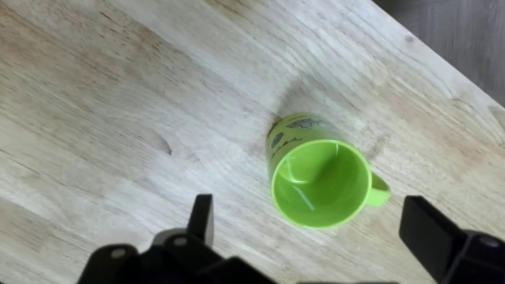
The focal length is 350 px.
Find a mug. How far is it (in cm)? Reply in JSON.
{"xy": [318, 185], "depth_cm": 38.2}
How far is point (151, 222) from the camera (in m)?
0.423
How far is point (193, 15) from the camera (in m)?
0.336
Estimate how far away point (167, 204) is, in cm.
41.3
